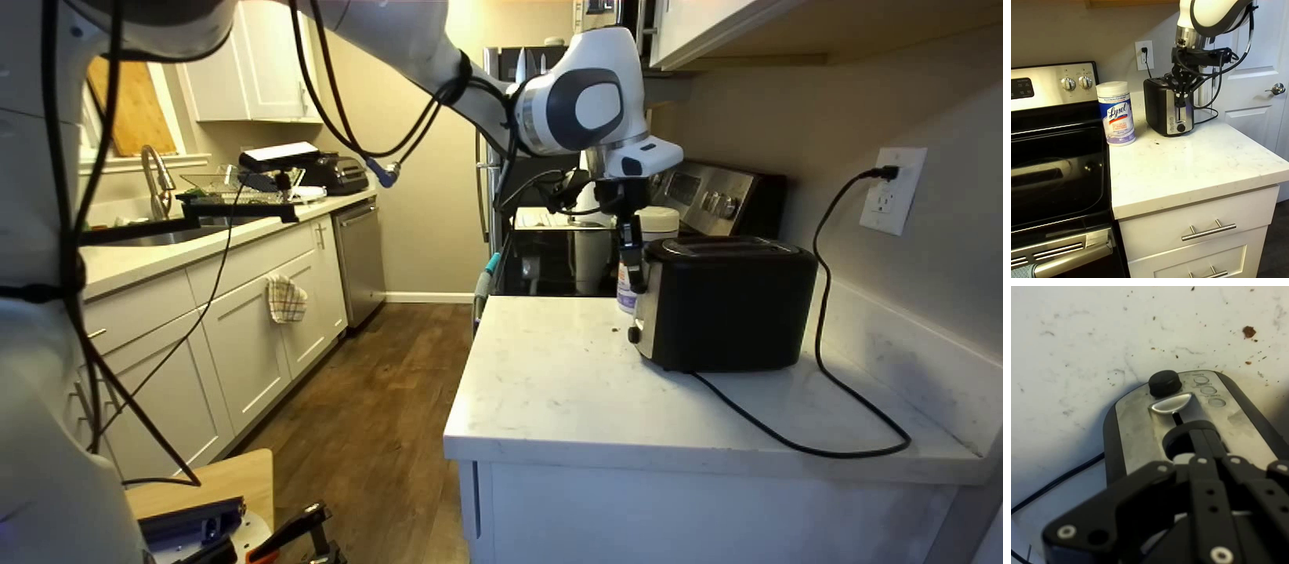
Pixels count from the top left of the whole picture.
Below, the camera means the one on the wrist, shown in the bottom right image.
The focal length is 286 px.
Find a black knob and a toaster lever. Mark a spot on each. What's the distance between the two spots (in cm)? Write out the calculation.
Black knob: at (1165, 383), depth ≈ 24.2 cm
Toaster lever: at (1171, 439), depth ≈ 20.0 cm
Offset across the image ≈ 4.5 cm
Depth offset = 24.2 − 20.0 = 4.2 cm
Straight-line distance = √(offset across the image² + depth offset²) = √(4.5² + 4.2²) = 6.2 cm
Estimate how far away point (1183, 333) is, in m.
0.27
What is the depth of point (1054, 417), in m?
0.29
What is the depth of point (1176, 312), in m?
0.26
